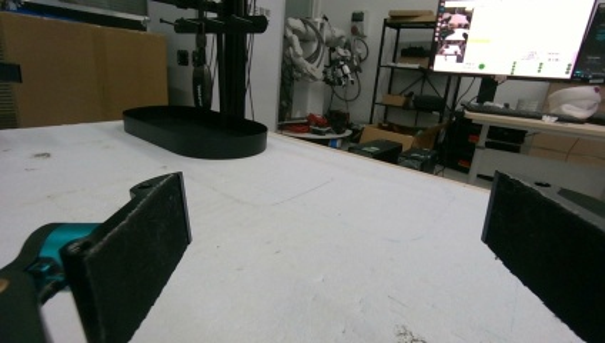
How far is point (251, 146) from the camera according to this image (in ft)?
1.462

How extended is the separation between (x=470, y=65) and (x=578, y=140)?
0.804 metres

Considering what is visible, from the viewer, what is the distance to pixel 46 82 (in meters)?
1.595

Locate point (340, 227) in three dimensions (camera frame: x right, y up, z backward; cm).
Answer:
(3.3, -5.0, -27.1)

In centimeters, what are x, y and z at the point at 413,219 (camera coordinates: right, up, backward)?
(10.7, -4.6, -29.8)

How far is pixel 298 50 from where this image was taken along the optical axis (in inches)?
109.63

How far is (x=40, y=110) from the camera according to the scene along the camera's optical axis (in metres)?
1.653

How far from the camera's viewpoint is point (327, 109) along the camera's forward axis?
354.6 centimetres

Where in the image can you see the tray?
(193, 132)

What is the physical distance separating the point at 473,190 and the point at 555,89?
7.142 ft

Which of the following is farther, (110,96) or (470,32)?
(110,96)

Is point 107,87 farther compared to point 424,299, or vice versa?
point 107,87

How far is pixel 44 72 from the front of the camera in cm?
157.8

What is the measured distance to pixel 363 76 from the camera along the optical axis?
330.0 cm

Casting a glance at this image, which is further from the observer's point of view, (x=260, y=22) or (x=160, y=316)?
(x=260, y=22)

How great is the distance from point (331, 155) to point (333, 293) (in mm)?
316

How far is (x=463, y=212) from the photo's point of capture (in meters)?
0.321

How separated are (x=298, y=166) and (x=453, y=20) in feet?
4.796
